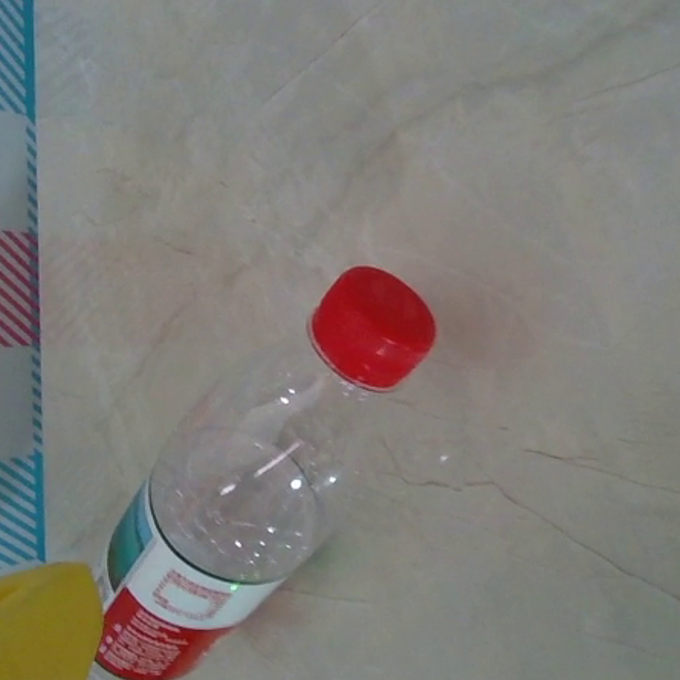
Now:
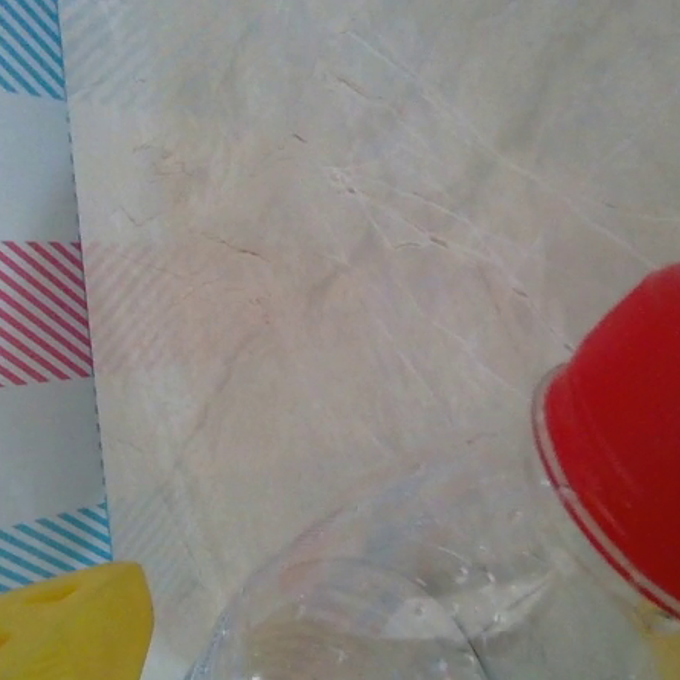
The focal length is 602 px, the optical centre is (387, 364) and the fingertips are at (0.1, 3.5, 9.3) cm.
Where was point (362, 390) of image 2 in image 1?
[253, 338]
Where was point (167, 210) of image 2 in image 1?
[123, 217]
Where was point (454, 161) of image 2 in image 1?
[308, 212]
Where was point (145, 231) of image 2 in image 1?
[103, 231]
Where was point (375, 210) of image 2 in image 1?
[266, 233]
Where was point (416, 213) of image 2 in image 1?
[288, 237]
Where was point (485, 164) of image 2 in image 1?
[322, 216]
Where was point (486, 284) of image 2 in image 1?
[320, 278]
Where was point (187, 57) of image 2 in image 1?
[148, 116]
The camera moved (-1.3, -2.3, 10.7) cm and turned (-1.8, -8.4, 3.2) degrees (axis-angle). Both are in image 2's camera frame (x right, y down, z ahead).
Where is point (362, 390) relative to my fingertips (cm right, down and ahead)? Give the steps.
Same point in image 1: (253, 338)
Lens distortion: small
Corrected for the turn = (253, 338) rotated by (1.8, 8.4, -3.2) degrees = (341, 325)
Disparity in y = 325 - 390 = -65 px
Pixels from centre = 325 - 364 = -39 px
Depth = (focal length · move down - pixels from centre · move ahead) / disparity = (602 · (-2.3) - (-39) · 10.7) / (-65) = (-1384.6 - (-417.3)) / (-65) = -967.3 / (-65) = 14.9 cm
Right of the camera = (x - centre x) · depth / focal length = (362 - 387) · 14.9 / 602 = -0.6 cm
Down from the camera = (y - centre y) · depth / focal length = (390 - 364) · 14.9 / 602 = 0.6 cm
From the fingertips = (right, down, depth) - fingertips = (-0.6, 0.6, 14.9) - (0.1, 3.5, 9.3) = (-0.7, -2.9, 5.6) cm
Between the fingers? no
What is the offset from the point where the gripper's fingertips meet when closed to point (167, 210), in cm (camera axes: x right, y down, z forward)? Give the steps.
Same point in image 1: (123, 217)
Lens distortion: small
Corrected for the turn = (123, 217) rotated by (1.8, 8.4, -3.2) degrees = (213, 217)
Disparity in x = 213 - 167 = 46 px
Pixels from centre = 213 - 387 = -174 px
Depth = (focal length · move right - pixels from centre · move ahead) / disparity = (602 · (-1.3) - (-174) · 10.7) / 46 = (-782.6 - (-1861.8)) / 46 = 1079.2 / 46 = 23.5 cm
Right of the camera = (x - centre x) · depth / focal length = (167 - 387) · 23.5 / 602 = -8.6 cm
Down from the camera = (y - centre y) · depth / focal length = (210 - 364) · 23.5 / 602 = -6.0 cm
From the fingertips = (right, down, depth) - fingertips = (-8.6, -6.0, 23.5) - (0.1, 3.5, 9.3) = (-8.7, -9.5, 14.2) cm
Between the fingers? no
